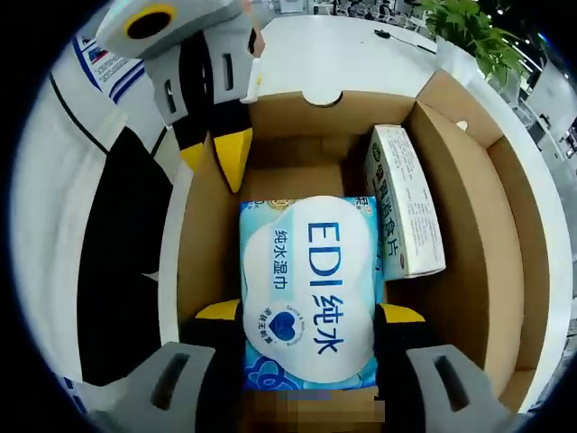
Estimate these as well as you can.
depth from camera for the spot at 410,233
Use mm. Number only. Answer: 99
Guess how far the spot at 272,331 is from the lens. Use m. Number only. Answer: 0.091
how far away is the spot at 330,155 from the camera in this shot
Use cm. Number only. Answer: 17.7
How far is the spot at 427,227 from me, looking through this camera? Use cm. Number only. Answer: 9.9
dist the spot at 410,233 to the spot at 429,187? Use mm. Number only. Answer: 44
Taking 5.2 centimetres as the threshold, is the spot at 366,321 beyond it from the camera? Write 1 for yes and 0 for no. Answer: 1
